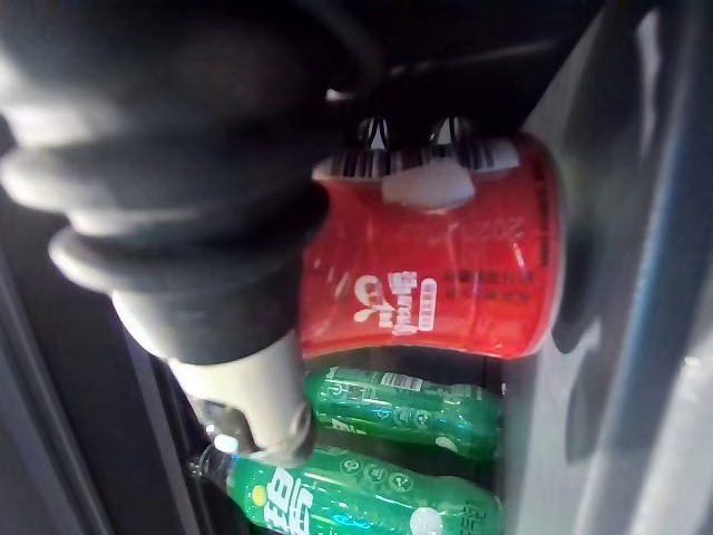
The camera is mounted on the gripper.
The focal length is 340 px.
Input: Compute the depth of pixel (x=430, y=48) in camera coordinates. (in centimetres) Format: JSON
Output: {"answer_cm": 6.7}
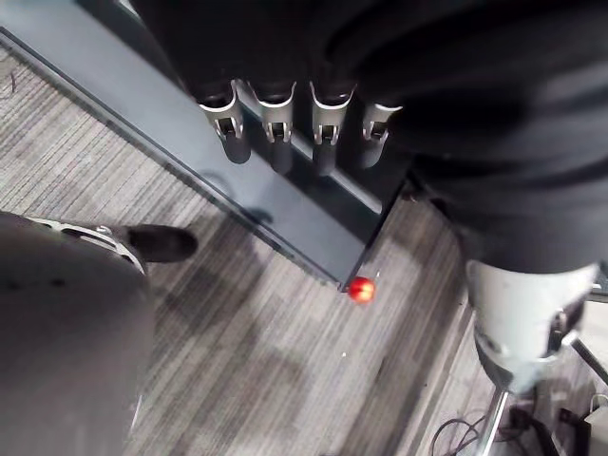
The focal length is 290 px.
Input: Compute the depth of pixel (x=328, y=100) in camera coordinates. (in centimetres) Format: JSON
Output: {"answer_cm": 11.0}
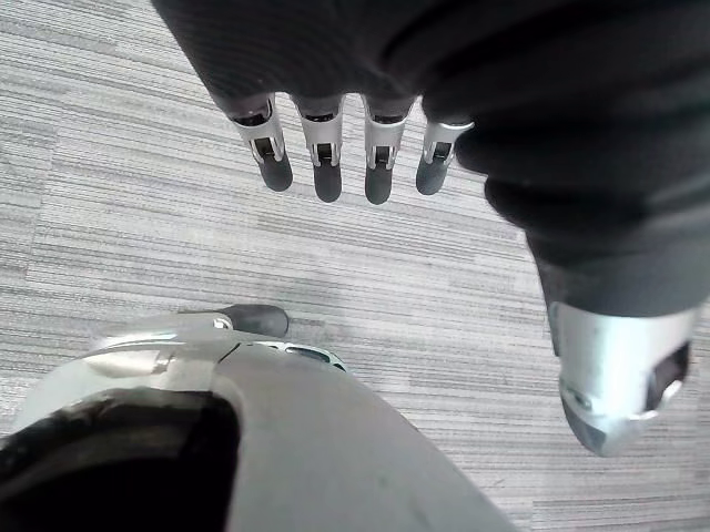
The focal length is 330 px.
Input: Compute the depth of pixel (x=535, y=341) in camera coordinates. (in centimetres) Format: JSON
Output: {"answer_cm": 70.5}
